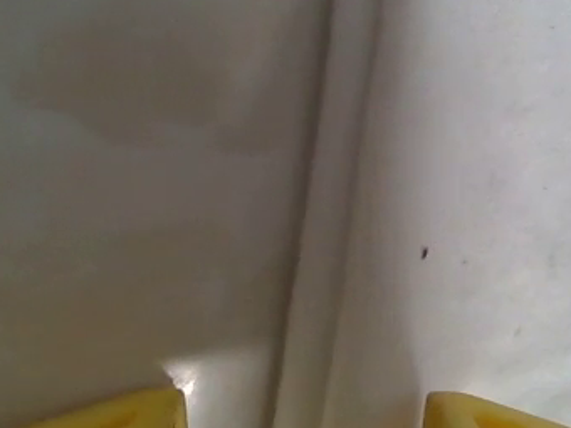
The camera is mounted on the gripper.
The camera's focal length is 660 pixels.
Given the point at x=521, y=136 and the point at x=313, y=104, return the one closer to the camera. Use a full sentence. Comparing the point at x=521, y=136 with the point at x=313, y=104, the nearer to the camera is the point at x=313, y=104.
Is the point at x=93, y=66 in front of the point at x=353, y=390, as seen from the camera? Write 1 for yes and 0 for no. 1
Depth estimate for the point at x=269, y=408, please. [mm] Use a full sentence. In camera coordinates, the point at x=269, y=408 has a depth of 106 mm.
what depth is the point at x=516, y=192 at
[mm] Tell me briefly. The point at x=516, y=192 sits 124 mm from the camera.
Give me the depth of the point at x=395, y=242. [mm] Use a full sentence. The picture puts the point at x=395, y=242 at a depth of 110 mm.
Measure the straight-line distance from the point at x=353, y=390 to the point at x=516, y=192. [mm] Use a full sentence. The distance of the point at x=353, y=390 from the point at x=516, y=192 is about 48 mm.
Judging from the image, how far is the point at x=313, y=104 from the point at x=521, y=136? [mm] Use a full sentence. The real-world distance between the point at x=313, y=104 and the point at x=521, y=136 is approximately 48 mm.
